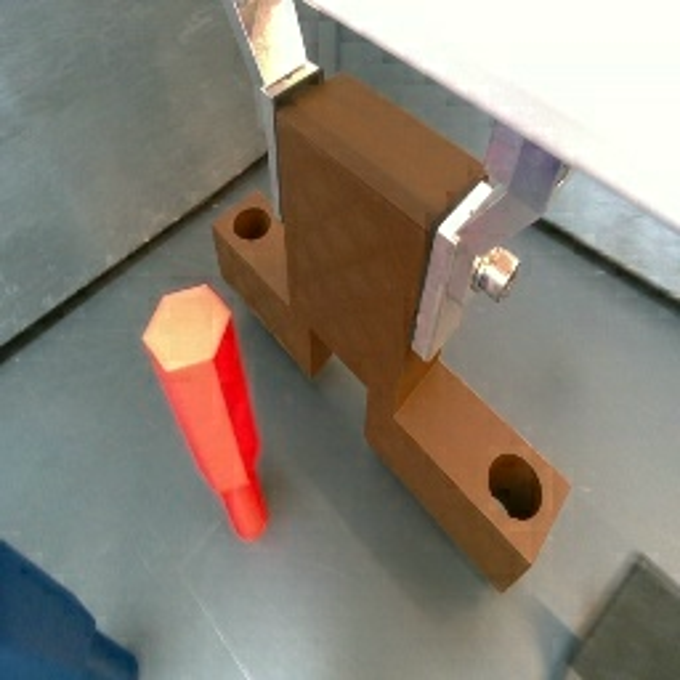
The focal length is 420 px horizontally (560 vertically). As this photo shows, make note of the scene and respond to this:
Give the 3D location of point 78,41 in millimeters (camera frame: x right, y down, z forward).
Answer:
(-150, -134, 243)

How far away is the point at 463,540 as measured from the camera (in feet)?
0.580

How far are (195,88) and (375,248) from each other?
8.37 inches

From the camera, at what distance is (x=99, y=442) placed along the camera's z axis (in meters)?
0.205

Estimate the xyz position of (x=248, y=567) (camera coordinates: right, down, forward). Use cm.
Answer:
(-3.6, 7.1, 17.6)

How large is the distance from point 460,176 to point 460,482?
88 millimetres

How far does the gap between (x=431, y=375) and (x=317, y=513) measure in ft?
0.227

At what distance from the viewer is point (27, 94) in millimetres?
230

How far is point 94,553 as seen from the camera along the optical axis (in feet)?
0.587

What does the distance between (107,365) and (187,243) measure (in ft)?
0.264

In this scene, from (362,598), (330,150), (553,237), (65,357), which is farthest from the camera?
(553,237)

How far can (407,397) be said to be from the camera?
0.589 ft

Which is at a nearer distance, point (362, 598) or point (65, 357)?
point (362, 598)

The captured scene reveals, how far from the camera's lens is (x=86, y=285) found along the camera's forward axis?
9.95 inches

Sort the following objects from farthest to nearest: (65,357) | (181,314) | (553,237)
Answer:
1. (553,237)
2. (65,357)
3. (181,314)

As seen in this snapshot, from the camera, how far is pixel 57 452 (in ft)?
0.663

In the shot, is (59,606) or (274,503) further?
(274,503)

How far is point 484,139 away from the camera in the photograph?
11.58 inches

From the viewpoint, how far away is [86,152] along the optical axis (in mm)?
247

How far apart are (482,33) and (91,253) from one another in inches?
9.82

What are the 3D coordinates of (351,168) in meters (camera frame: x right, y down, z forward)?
(0.006, -0.040, 0.128)

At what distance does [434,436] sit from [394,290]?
0.191 ft

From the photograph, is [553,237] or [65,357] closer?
[65,357]
